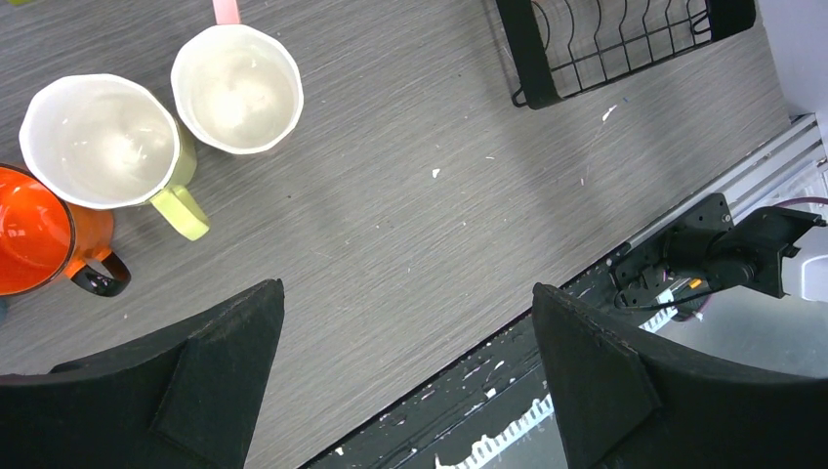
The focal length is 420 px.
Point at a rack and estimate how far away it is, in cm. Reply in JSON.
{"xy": [585, 43], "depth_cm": 47.8}
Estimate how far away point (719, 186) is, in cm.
56.3
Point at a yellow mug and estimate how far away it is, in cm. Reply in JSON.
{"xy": [107, 147], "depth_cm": 27.4}
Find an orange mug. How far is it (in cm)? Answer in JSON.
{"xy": [56, 234], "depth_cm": 34.0}
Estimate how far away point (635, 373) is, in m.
0.080
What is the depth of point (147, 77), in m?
0.355
